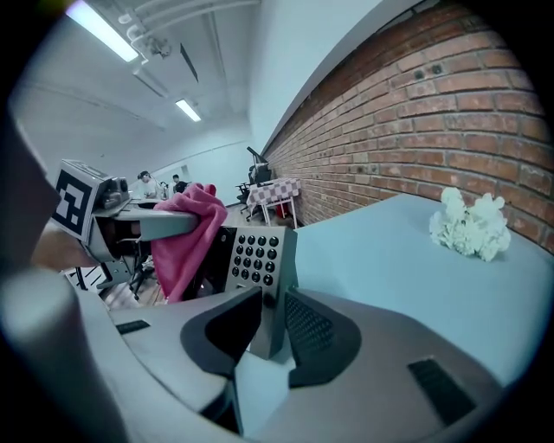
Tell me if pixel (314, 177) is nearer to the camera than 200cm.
Yes
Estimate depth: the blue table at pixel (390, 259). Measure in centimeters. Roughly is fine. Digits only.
17
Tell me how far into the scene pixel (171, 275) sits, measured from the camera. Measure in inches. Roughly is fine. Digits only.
5
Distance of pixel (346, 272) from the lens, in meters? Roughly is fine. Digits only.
0.18
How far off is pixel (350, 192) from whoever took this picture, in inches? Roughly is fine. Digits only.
29
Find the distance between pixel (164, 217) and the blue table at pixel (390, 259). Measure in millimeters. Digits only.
326
